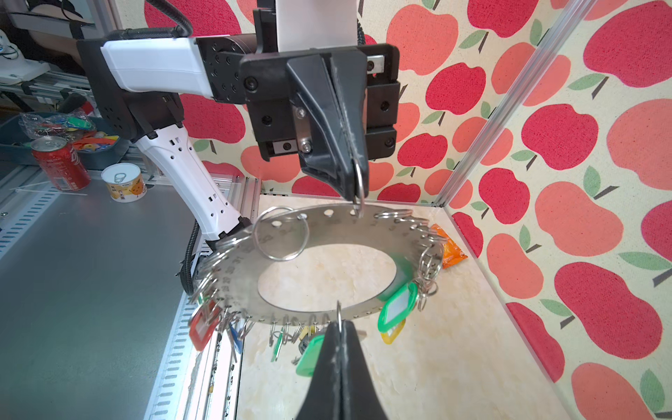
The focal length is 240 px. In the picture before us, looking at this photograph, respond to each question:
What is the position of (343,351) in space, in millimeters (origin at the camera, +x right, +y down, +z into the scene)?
(1, 45, 75)

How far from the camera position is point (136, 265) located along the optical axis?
51.2 cm

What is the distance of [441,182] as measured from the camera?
0.949 metres

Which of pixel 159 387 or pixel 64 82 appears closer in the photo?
pixel 159 387

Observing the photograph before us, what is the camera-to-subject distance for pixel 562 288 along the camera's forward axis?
1.936ft

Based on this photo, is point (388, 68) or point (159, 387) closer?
point (388, 68)

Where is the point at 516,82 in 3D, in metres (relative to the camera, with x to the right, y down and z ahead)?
(0.527, -0.328, 0.701)

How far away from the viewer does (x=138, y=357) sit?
1.352ft

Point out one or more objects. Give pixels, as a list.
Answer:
- keyring (240, 268)

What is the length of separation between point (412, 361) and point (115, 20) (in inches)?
36.11

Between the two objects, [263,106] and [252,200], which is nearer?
[263,106]

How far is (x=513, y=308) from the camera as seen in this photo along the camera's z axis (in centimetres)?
69.8

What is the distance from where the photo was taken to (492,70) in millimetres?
669

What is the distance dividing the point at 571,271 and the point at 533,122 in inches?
15.40

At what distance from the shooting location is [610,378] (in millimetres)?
500

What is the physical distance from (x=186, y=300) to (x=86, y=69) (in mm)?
403

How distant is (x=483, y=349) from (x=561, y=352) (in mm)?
196

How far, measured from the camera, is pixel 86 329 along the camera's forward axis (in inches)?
16.55
